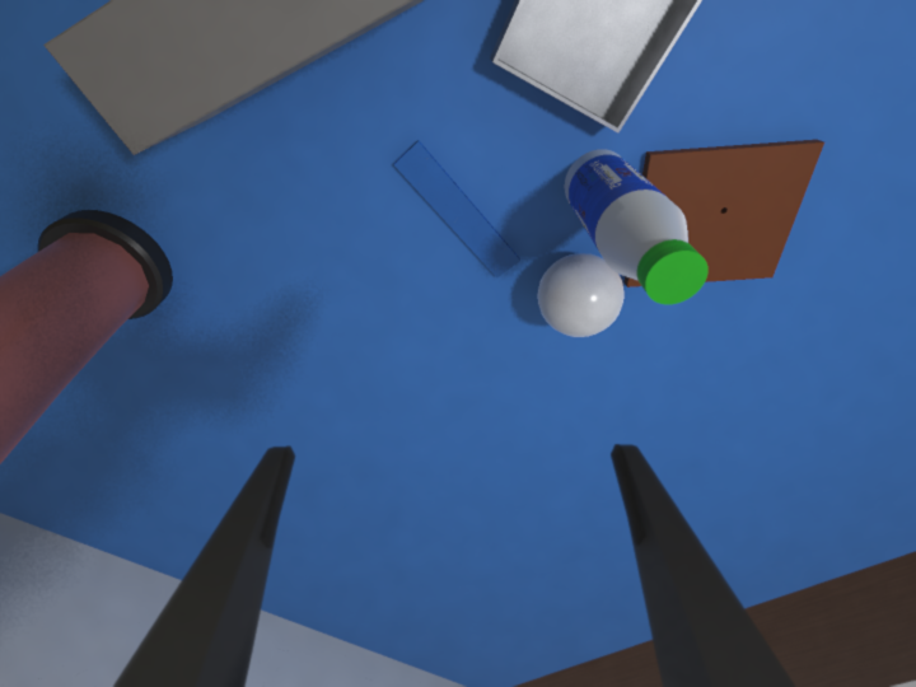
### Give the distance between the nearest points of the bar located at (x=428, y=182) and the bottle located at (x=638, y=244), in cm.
6 centimetres.

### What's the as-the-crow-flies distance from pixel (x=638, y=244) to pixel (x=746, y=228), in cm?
19 centimetres.

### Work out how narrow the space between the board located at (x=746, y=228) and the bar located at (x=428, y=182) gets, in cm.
9 centimetres.

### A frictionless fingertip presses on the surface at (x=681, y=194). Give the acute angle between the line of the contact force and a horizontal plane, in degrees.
90 degrees.

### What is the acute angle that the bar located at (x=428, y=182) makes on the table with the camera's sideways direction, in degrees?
49 degrees.

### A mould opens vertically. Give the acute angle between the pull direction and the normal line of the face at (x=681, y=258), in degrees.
1 degree.

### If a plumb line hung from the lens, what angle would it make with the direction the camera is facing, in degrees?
36 degrees.

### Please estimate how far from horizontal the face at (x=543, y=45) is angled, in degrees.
0 degrees.

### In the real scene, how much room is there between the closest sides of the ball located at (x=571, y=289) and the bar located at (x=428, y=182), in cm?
2 centimetres.

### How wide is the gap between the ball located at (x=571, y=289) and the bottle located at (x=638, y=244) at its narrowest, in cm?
2 centimetres.

